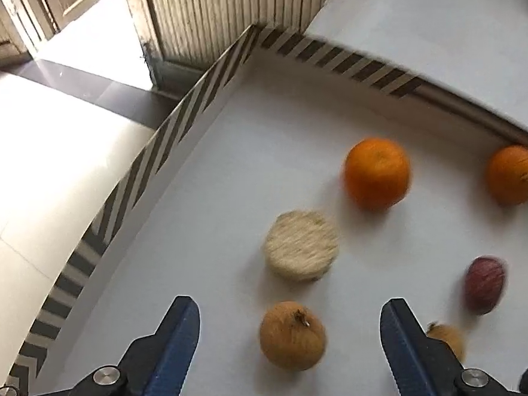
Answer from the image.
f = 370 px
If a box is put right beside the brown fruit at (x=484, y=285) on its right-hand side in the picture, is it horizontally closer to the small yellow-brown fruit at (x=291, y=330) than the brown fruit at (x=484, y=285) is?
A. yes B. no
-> B
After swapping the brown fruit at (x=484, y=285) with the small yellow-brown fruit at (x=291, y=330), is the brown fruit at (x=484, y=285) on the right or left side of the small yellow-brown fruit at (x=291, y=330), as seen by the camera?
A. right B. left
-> B
